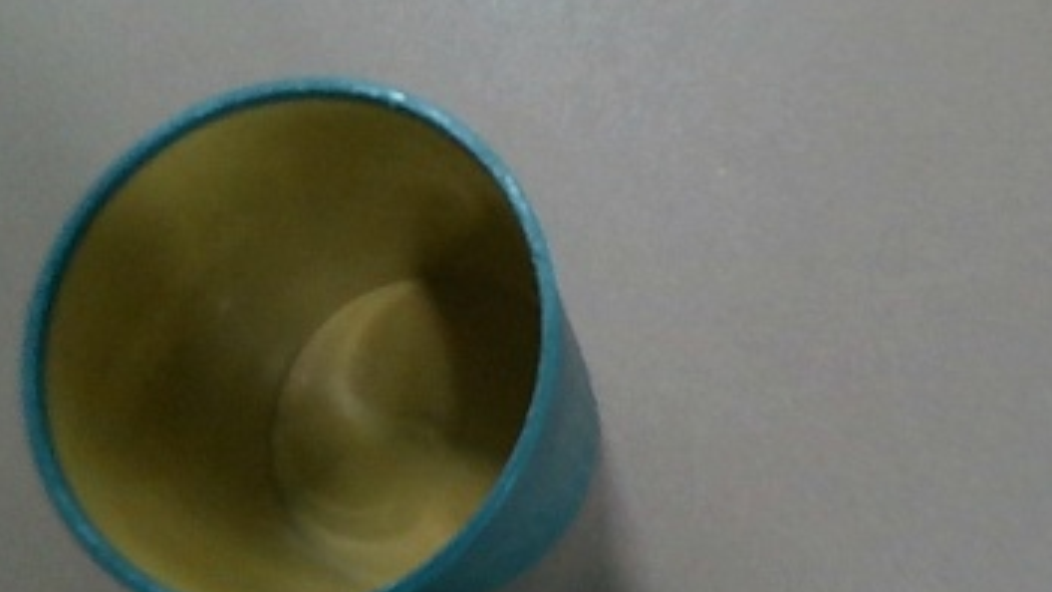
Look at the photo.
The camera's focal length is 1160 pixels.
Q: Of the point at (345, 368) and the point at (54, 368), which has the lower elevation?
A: the point at (345, 368)
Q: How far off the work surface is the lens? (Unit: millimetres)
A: 255 mm
